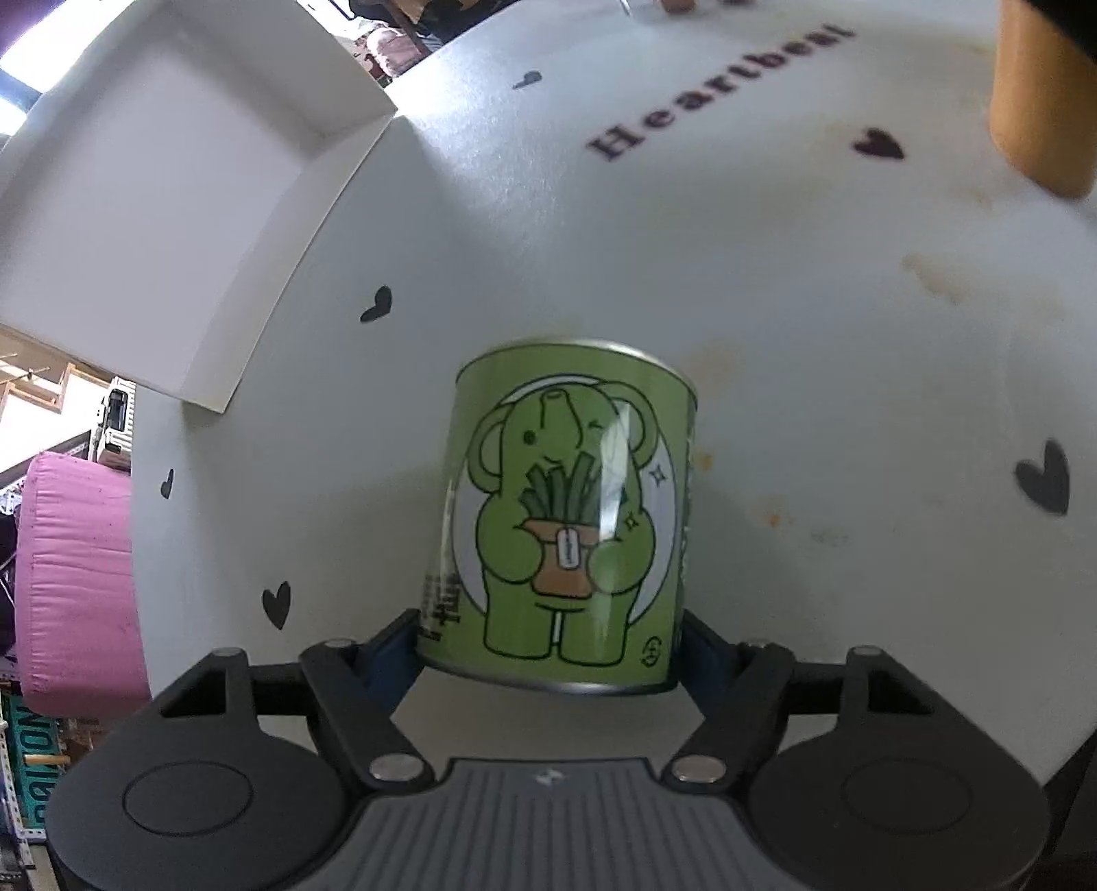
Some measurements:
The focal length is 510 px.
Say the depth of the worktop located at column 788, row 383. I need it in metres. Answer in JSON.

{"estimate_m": 0.142}

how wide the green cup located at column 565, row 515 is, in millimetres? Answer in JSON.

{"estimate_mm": 51}

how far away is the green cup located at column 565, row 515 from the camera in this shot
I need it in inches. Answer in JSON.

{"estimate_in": 3.7}

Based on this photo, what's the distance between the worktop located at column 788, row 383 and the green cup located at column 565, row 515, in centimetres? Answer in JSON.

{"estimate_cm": 9.3}

